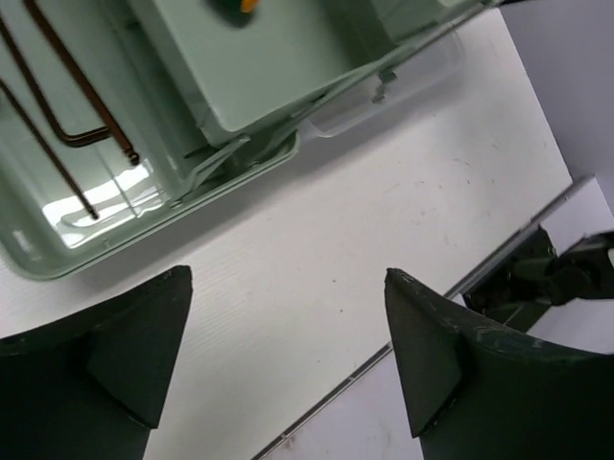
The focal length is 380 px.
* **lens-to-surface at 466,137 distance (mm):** 538
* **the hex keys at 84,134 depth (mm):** 330
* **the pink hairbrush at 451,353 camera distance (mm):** Pink hairbrush not found
